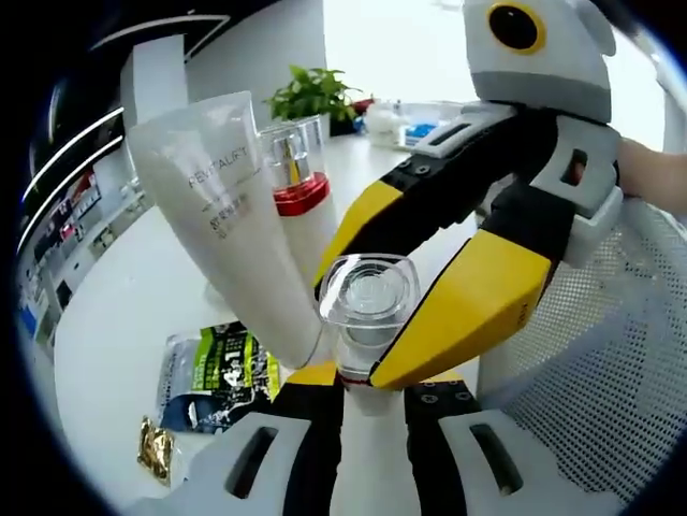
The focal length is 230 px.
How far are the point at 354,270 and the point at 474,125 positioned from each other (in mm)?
85

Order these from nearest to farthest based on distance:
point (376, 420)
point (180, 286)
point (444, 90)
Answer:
point (376, 420), point (180, 286), point (444, 90)

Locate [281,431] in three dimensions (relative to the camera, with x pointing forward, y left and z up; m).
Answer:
(0.053, 0.026, -0.052)

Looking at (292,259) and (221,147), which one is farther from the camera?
(292,259)

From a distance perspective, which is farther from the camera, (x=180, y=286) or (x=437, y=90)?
(x=437, y=90)

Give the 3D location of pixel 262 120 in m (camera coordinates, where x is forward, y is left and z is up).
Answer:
(1.986, 1.153, 1.602)

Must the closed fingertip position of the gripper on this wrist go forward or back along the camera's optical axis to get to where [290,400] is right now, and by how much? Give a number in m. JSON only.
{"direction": "back", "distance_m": 0.052}

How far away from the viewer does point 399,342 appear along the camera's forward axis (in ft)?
0.162

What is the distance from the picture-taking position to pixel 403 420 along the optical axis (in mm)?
132

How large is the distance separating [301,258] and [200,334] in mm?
180

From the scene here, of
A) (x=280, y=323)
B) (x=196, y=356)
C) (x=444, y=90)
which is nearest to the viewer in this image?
(x=280, y=323)

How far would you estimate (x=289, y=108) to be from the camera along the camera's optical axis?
699 millimetres

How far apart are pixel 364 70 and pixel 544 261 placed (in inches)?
91.17

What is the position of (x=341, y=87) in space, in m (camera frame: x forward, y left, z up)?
(0.715, 0.095, 0.715)

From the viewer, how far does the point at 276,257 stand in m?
0.101

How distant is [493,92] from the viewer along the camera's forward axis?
0.249 feet

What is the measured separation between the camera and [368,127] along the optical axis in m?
0.641

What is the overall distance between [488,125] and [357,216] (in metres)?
0.073

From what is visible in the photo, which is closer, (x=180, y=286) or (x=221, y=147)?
(x=221, y=147)

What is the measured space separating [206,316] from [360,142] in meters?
0.769

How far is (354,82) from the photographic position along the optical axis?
63.81 inches

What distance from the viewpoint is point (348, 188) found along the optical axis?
1.390 ft

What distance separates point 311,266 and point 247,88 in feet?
9.292

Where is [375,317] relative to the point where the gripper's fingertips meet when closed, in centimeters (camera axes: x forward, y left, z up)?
(-5.5, -0.6, 3.4)

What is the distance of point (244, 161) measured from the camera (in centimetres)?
7.6

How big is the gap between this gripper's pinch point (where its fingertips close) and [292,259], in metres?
0.064

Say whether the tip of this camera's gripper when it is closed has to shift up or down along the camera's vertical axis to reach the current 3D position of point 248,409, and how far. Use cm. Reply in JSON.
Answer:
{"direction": "down", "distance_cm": 6.4}
